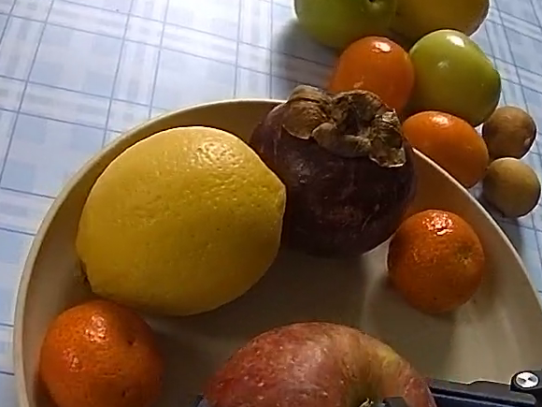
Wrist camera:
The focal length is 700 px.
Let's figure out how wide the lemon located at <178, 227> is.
About 5.6 cm across.

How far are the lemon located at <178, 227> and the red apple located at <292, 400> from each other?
That's roughly 6.4 cm.

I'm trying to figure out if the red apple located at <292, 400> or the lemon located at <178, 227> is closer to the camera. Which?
The red apple is closest.

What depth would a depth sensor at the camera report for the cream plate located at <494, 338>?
I'd say 26.2 cm.

